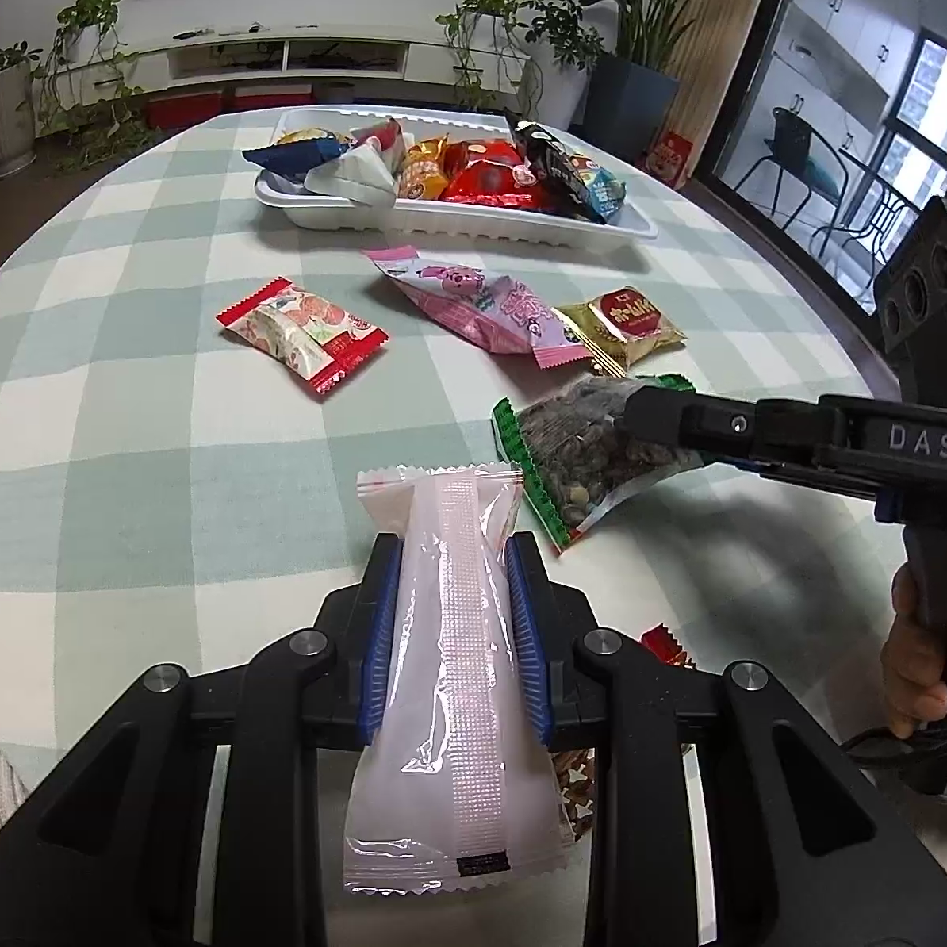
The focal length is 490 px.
**If the gripper drifted off the pink packet at (492, 311) and ended up over the red patterned snack packet at (290, 322), which way did it drift, left or right?**
Left.

**With the camera turning rightward, would whatever is at the centre of the current view leave the shot later or earlier than the white tray at (308, 211)?**
Later.

**In standard image coordinates, is the x value of the red patterned snack packet at (290, 322) less than half the image width?**
Yes.

